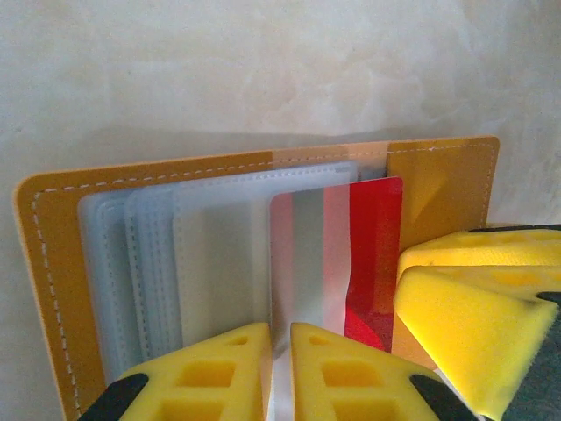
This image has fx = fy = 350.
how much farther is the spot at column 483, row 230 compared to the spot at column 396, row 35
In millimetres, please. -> 23
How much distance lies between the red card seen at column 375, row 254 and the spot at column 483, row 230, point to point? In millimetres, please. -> 55
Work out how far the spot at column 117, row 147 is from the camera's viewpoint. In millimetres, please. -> 77
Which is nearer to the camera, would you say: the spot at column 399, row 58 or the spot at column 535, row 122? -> spot at column 399, row 58
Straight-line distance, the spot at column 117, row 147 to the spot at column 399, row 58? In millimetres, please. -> 95
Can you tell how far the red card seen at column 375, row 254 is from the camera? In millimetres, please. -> 114
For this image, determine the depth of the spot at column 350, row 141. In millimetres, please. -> 112
